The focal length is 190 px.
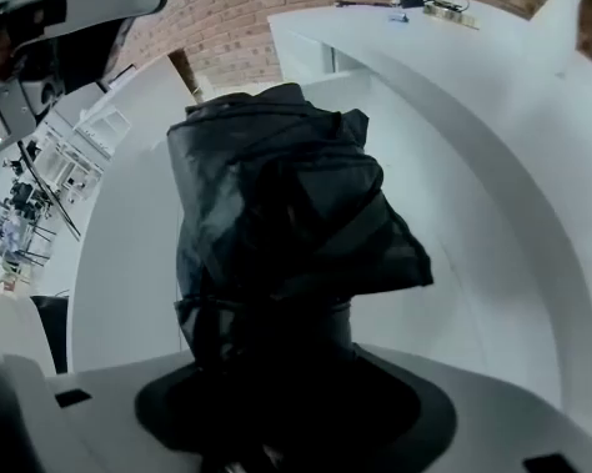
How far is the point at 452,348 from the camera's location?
4.66 inches

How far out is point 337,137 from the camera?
0.079 metres

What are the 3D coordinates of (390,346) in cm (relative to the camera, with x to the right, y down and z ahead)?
(8.0, 9.2, 13.4)

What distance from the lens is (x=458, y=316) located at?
0.420 feet

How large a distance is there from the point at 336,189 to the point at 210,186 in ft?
0.160

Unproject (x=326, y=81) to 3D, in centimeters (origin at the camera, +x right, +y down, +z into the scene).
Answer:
(3.4, -17.5, 18.1)

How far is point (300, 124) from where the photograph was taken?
7.7 cm

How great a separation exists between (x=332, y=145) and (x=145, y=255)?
0.204 metres

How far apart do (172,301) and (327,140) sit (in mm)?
216

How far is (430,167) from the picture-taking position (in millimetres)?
142

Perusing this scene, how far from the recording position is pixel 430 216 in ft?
0.539

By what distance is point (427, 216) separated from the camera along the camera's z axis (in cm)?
16.8

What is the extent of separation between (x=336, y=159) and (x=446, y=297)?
6.28 inches

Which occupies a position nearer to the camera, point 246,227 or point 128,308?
point 246,227

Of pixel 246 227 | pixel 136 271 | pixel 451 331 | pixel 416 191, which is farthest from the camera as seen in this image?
pixel 416 191

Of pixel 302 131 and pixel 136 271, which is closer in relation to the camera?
pixel 302 131

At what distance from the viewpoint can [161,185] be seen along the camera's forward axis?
0.729 feet

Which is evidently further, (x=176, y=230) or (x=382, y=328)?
(x=176, y=230)

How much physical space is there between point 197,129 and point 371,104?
219 mm

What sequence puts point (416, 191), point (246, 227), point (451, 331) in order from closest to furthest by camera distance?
point (246, 227) → point (451, 331) → point (416, 191)

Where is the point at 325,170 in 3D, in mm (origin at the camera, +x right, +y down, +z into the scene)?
(11, -25, 70)

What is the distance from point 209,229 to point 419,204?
0.198 metres

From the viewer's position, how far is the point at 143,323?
5.36 inches
